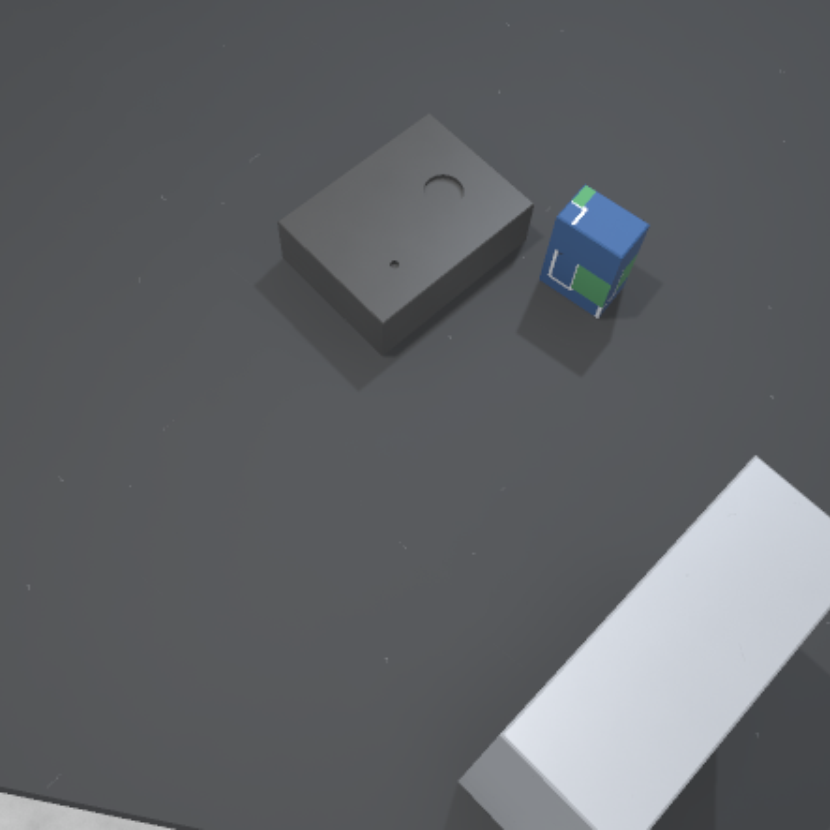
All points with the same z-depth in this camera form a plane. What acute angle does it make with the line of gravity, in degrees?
66
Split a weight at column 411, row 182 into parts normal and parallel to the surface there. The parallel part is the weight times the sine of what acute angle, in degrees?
0
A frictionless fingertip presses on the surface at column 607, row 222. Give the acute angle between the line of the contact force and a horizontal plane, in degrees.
90
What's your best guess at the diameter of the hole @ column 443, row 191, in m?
0.020
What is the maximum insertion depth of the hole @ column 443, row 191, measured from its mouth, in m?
0.003
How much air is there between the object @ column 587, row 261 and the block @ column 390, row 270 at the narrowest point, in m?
0.019
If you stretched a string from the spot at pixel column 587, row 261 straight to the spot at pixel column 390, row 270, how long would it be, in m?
0.091
